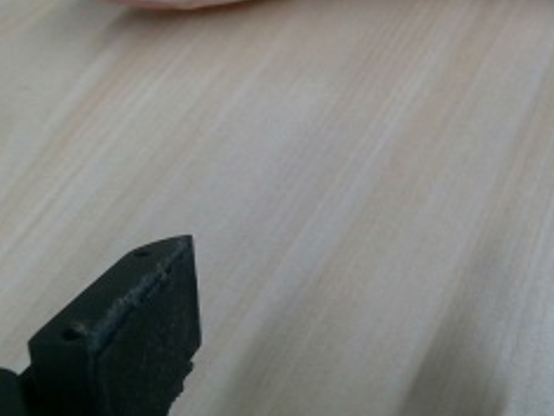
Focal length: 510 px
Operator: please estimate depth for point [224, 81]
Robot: ~6.3 in.
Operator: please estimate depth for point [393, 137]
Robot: ~5.8 in.
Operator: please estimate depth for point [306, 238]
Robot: ~5.3 in.
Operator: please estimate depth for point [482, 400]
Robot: ~4.4 in.
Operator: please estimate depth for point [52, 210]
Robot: ~5.6 in.
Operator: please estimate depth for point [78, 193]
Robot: ~5.7 in.
